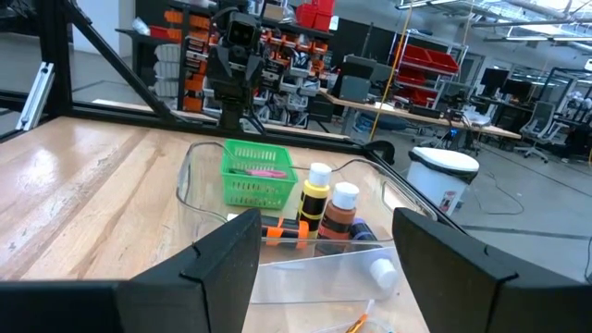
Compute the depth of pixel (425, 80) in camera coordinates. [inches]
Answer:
198.3 inches
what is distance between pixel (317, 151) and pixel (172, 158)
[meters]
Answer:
0.363 meters
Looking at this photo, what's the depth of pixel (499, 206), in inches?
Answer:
120.3 inches
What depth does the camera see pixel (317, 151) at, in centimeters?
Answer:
78.0 centimeters
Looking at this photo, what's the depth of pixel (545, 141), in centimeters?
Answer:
510.5 centimeters
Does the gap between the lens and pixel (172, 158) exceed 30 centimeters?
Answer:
yep
